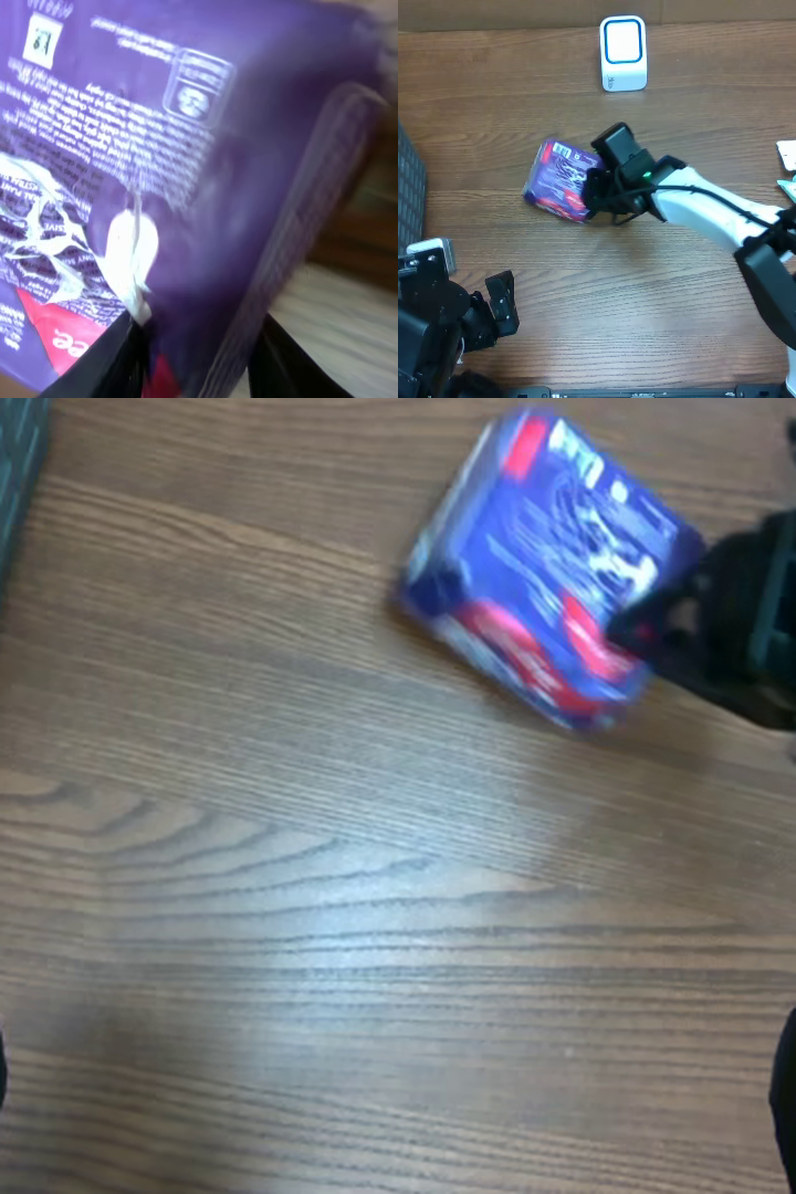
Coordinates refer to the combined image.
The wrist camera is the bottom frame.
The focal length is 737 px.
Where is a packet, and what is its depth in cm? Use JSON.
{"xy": [557, 536], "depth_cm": 36.3}
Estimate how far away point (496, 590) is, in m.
0.353
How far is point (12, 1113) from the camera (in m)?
0.317
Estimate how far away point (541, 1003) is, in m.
0.368
